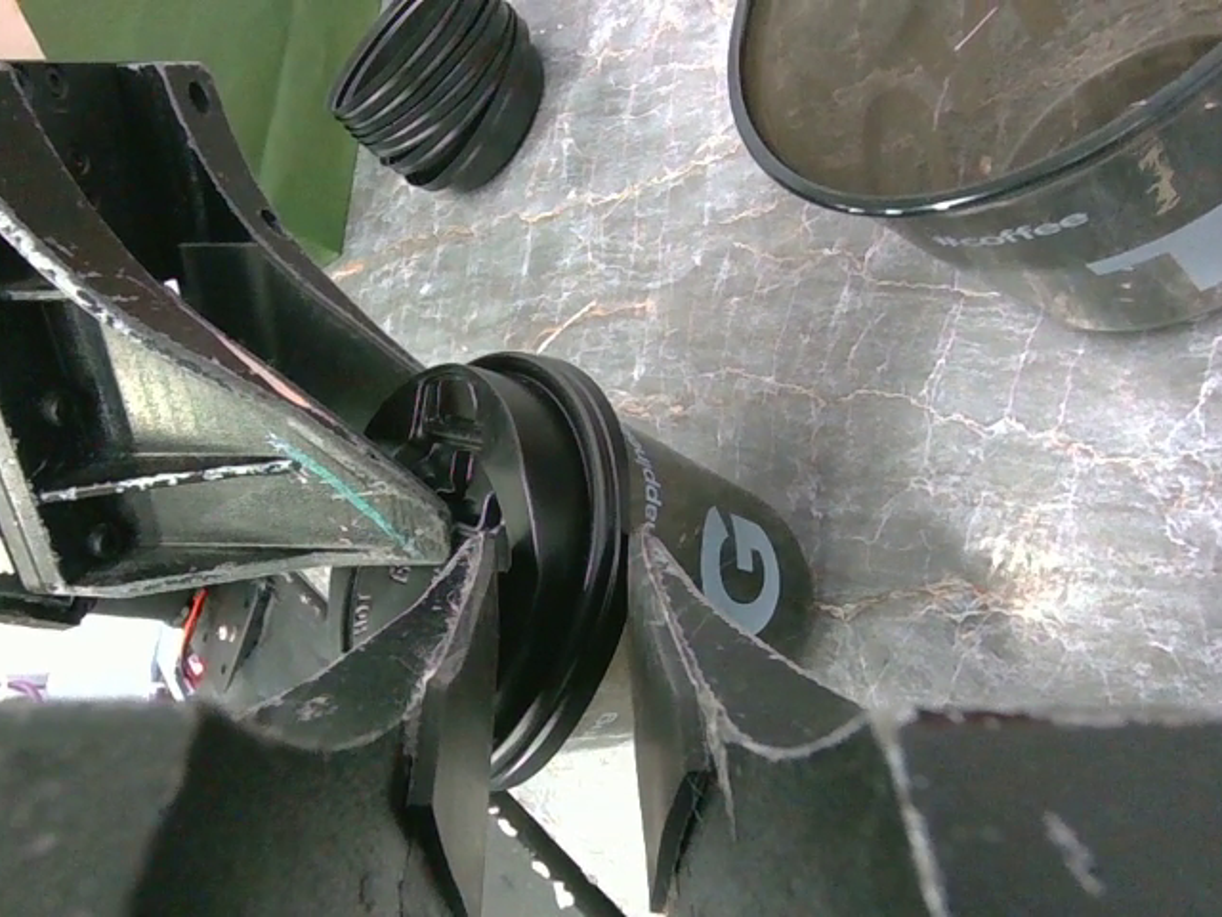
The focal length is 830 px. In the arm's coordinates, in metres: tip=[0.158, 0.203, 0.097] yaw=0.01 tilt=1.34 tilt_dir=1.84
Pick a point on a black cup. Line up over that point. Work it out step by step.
Black cup: pixel (1104, 144)
Where the gripper would land: (565, 554)
Error right in the image: about 0.093 m
Error up in the image: about 0.033 m
Image right, in the arm's axes = (cos(yaw), sin(yaw)) = (cos(0.01), sin(0.01)) = (1.000, 0.010)
Image up, in the arm's axes = (-sin(yaw), cos(yaw)) = (-0.010, 1.000)
Move = error right * image right + error up * image up = 0.093 * (1.000, 0.010) + 0.033 * (-0.010, 1.000) = (0.093, 0.034) m
Target = tip + move = (0.158, 0.203) + (0.093, 0.034) = (0.251, 0.237) m
Length of the move = sqrt(0.093^2 + 0.034^2) = 0.099 m
Lined up before the move (within 0.02 m)? 0.099 >= 0.02, so no
